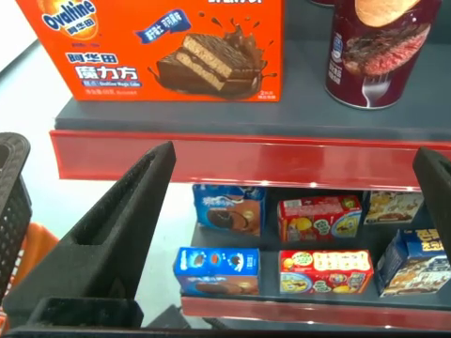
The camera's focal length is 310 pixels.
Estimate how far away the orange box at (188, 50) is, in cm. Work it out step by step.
True size ≈ 17.3 cm
Endpoints: (47, 50), (282, 50)
Apparent size = 282 − 47 = 235 px
Depth = focal length × true size ÷ apparent size = 310 × 17.3 ÷ 235 = 22.8 cm
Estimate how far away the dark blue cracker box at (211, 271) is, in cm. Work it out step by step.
True size ≈ 13.2 cm
Endpoints: (174, 270), (258, 273)
Apparent size = √((258 − 174)² + (273 − 270)²) = 84 px
Depth = focal length × true size ÷ apparent size = 310 × 13.2 ÷ 84 = 48.7 cm
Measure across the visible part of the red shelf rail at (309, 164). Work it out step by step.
True size ≈ 3.8 cm
Endpoints: (309, 187), (311, 139)
Apparent size = √((311 − 309)² + (187 − 139)²) = 48 px
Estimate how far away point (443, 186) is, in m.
0.105
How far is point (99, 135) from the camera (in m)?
0.235
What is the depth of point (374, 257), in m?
0.566
